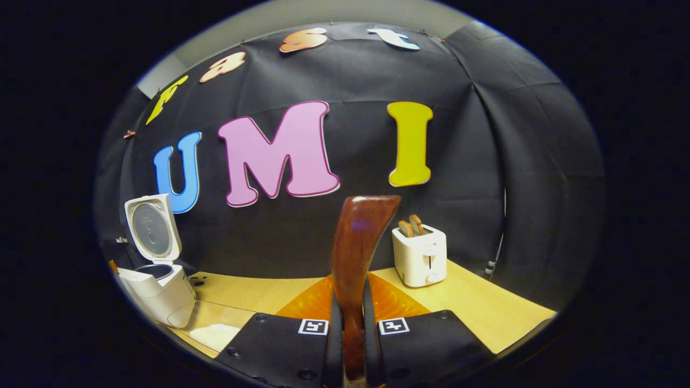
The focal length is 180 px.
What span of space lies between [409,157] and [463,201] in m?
0.263

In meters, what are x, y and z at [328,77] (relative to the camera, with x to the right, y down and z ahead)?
(-0.062, -0.437, 0.419)

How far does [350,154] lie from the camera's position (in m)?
0.465

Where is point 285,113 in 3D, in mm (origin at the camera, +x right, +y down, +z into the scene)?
(-179, -280, 419)

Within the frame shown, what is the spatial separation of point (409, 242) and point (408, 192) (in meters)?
0.189

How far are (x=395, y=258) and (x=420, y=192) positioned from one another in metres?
0.263

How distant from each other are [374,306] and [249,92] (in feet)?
2.169

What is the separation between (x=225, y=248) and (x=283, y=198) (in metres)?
0.328

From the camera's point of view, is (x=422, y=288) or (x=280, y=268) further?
(x=280, y=268)

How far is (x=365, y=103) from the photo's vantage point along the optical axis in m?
0.435

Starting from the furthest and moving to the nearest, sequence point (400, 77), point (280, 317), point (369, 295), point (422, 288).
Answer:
point (400, 77)
point (422, 288)
point (369, 295)
point (280, 317)

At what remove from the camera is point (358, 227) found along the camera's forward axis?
0.080 metres

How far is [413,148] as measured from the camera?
0.474 m

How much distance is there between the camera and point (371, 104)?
1.434ft

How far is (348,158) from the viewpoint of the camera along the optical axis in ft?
1.532

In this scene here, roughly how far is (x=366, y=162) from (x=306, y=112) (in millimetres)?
238

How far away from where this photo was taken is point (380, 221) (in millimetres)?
81

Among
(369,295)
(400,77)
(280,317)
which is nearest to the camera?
(280,317)

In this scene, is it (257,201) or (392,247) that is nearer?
(257,201)

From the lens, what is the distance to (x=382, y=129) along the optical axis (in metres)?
0.455

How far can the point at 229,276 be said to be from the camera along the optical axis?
1.796ft

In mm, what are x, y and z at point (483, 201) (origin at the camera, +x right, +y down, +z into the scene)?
(483, 11, 478)

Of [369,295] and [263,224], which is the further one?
[263,224]
